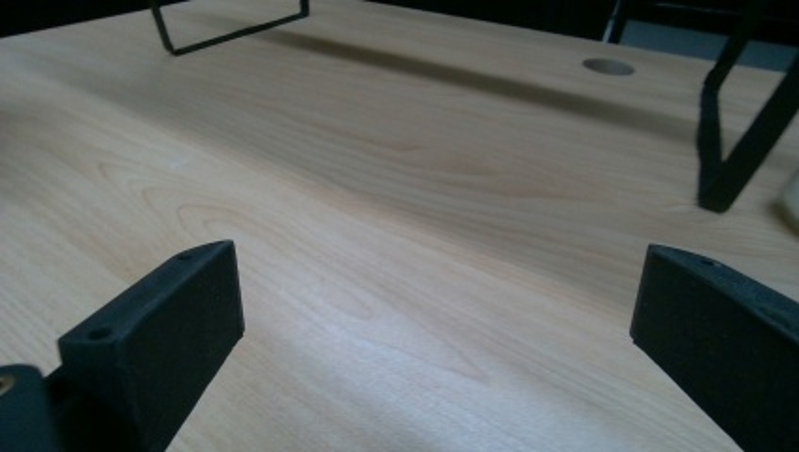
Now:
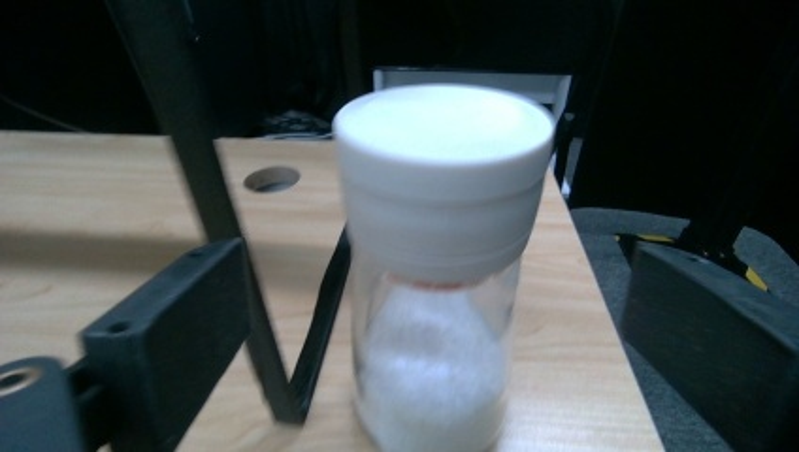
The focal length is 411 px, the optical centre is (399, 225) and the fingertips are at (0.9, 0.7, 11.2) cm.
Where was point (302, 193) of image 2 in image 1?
[644, 81]
